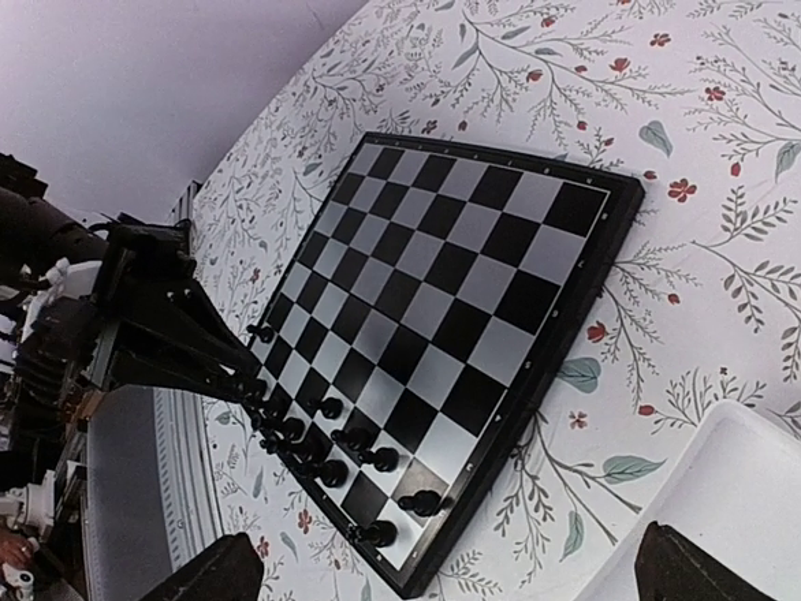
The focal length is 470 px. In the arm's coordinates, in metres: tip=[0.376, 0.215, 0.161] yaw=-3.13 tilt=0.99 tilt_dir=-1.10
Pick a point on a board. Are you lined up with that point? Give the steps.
Board: pixel (451, 260)
Spot straight below the gripper: (614, 524)
Offset right in the image: about -0.081 m
Offset up in the image: about 0.170 m
Image right, in the arm's axes = (cos(yaw), sin(yaw)) = (cos(-3.13), sin(-3.13)) = (-1.000, -0.012)
Image up, in the arm's axes = (-sin(yaw), cos(yaw)) = (0.012, -1.000)
Move = offset right * image right + offset up * image up = -0.081 * (-1.000, -0.012) + 0.170 * (0.012, -1.000) = (0.083, -0.169) m
Goal = tip + move = (0.376, 0.215) + (0.083, -0.169) = (0.459, 0.046) m
Length of the move = sqrt(0.083^2 + (-0.169)^2) = 0.188 m
Lined up (within 0.02 m)? 0.188 >= 0.02, so no
